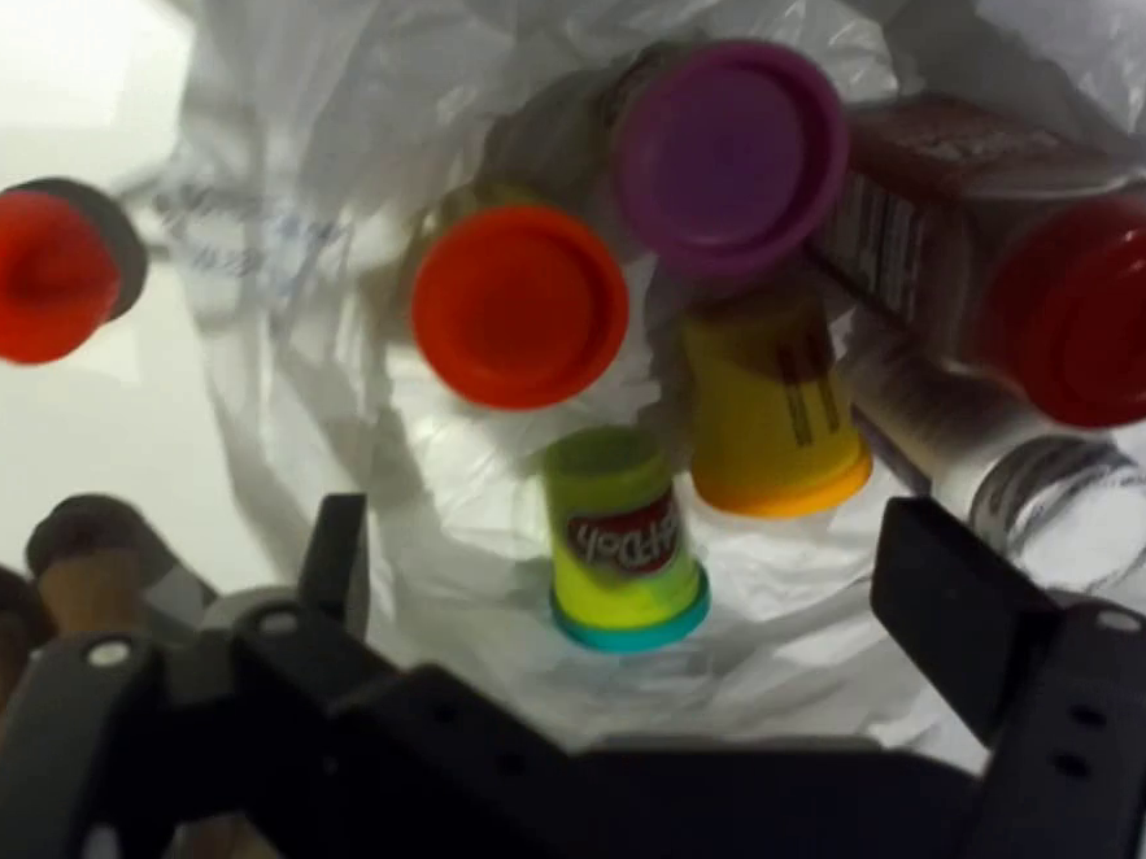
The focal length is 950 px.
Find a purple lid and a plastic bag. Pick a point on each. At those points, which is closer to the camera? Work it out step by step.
Purple lid: pixel (728, 166), depth ≈ 20.3 cm
Plastic bag: pixel (399, 36), depth ≈ 22.3 cm
Comparison: 20.3 < 22.3
Closer: purple lid
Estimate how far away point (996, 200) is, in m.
0.195
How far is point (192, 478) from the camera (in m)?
0.308
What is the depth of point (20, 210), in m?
0.230
